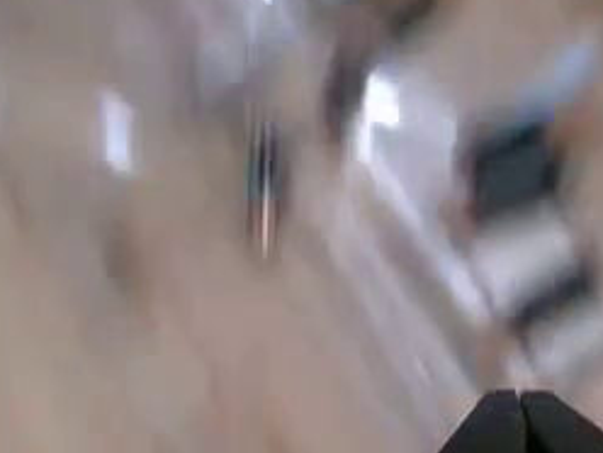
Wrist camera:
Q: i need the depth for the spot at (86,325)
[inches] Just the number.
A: 12.7
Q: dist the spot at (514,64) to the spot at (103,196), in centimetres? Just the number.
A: 16.8
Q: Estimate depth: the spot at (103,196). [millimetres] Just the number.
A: 332
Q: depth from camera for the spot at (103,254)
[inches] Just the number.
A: 12.9
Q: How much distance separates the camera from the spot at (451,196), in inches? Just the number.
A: 10.6
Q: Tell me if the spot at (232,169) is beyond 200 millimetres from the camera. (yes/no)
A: yes
